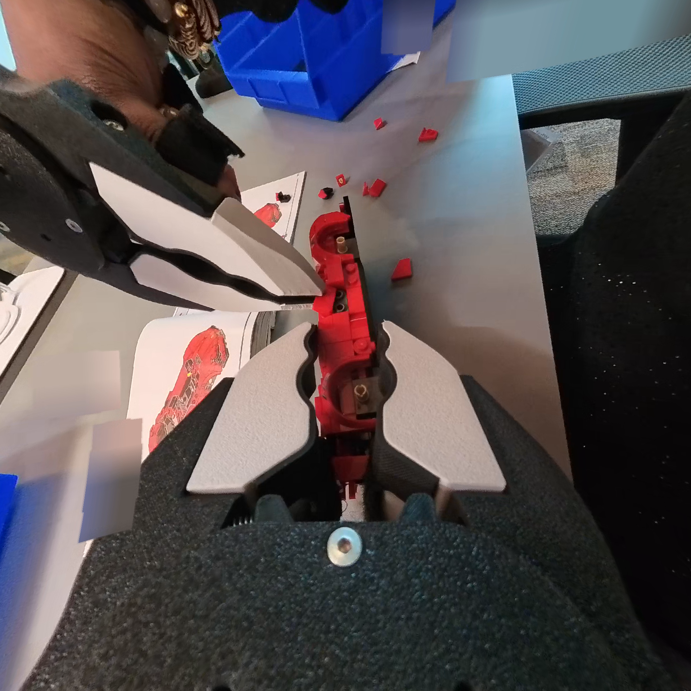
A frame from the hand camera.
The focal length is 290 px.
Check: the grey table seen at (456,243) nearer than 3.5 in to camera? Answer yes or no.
No.
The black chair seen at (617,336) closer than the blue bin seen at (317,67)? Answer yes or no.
Yes.
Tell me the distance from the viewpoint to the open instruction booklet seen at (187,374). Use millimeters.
233 mm.
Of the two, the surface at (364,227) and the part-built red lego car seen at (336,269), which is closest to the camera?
The part-built red lego car seen at (336,269).
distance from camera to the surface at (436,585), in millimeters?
45 mm.
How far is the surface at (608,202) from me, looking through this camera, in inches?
7.5 in.
